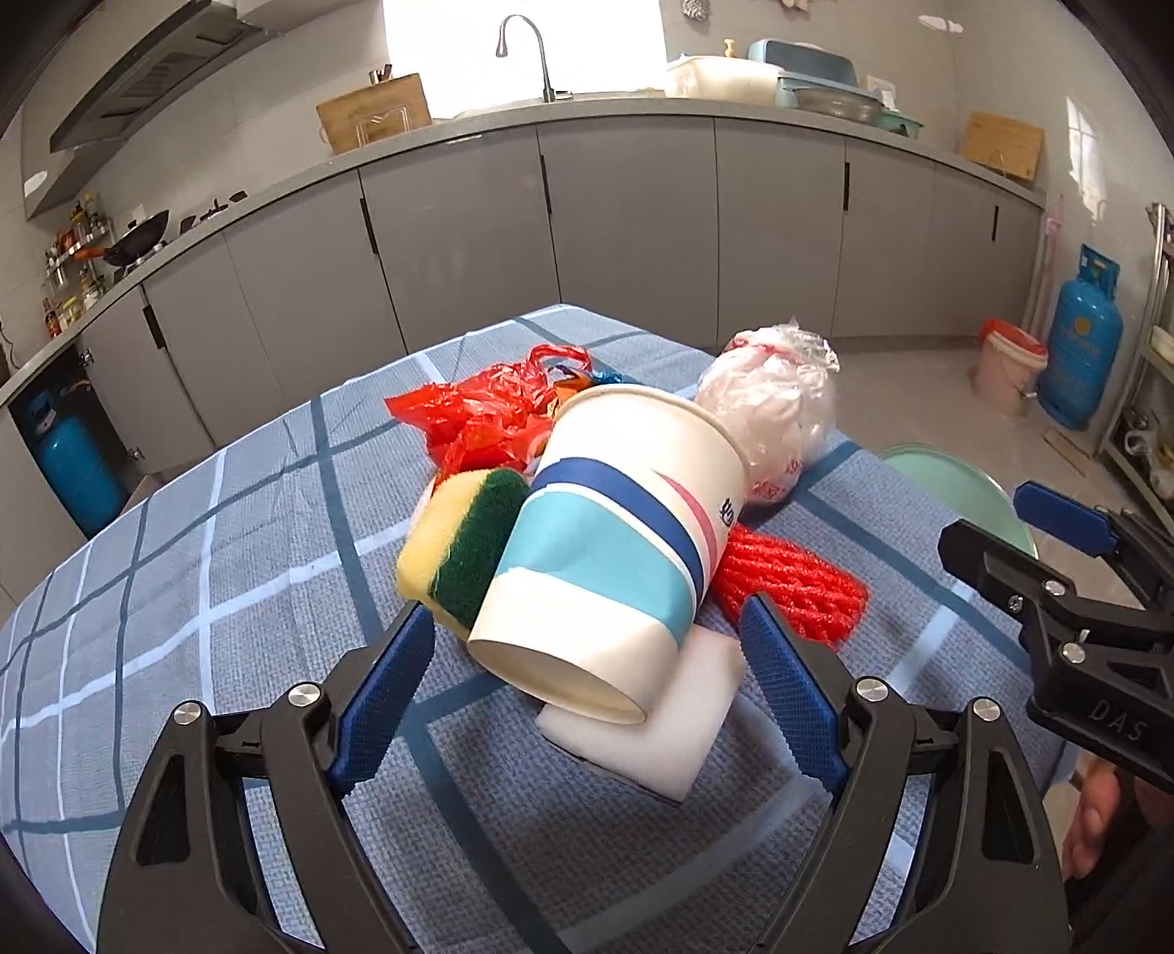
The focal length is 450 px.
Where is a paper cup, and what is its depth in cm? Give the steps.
Position in the image: (637, 494)
Edges: (520, 513), (707, 587)
Span in the image = sqrt((707 - 520)^2 + (587 - 513)^2) = 201 px
Actual span: about 5.4 cm
Distance from the camera = focal length * actual span / span in the image = 450 * 5.4 / 201 = 12.1 cm
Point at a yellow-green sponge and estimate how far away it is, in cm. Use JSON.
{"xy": [450, 558], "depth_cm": 12.4}
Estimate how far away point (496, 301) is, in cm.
106.6
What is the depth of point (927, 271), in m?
1.075
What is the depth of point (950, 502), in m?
0.375
